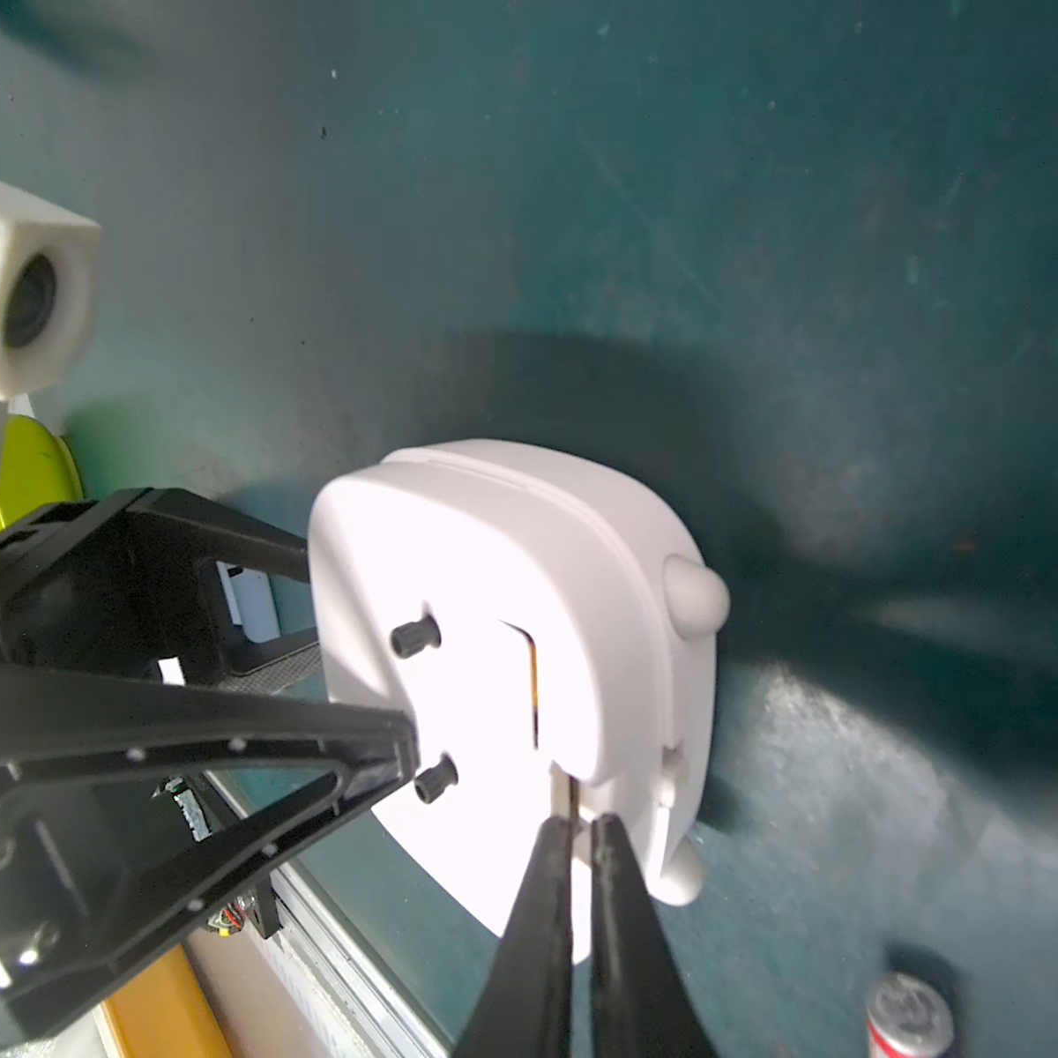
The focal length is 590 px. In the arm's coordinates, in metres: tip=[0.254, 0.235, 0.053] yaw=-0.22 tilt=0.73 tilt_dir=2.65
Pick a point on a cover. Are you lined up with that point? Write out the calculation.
Cover: at (483, 706)
Going straight down, the gripper lands at: (616, 809)
Gap right in the image: about -0.027 m
Gap up in the image: about 0.011 m
Image right, in the arm's axes = (cos(yaw), sin(yaw)) = (cos(-0.22), sin(-0.22)) = (0.976, -0.218)
Image up, in the arm's axes = (-sin(yaw), cos(yaw)) = (0.218, 0.976)
Move = gap right * image right + gap up * image up = -0.027 * (0.976, -0.218) + 0.011 * (0.218, 0.976) = (-0.024, 0.017) m
Target = tip + move = (0.254, 0.235) + (-0.024, 0.017) = (0.230, 0.252) m
Distance to move = sqrt((-0.024)^2 + 0.017^2) = 0.029 m
Lined up (within 0.02 m)? 0.029 >= 0.02, so no
